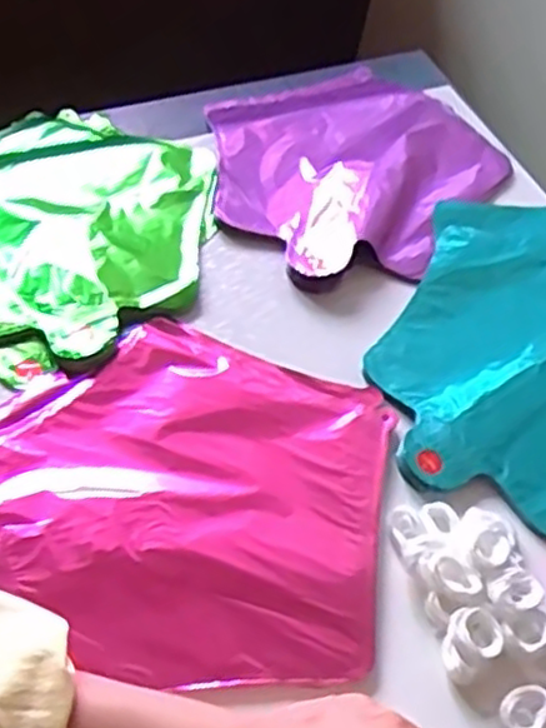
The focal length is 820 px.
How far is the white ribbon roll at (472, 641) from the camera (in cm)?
41.7
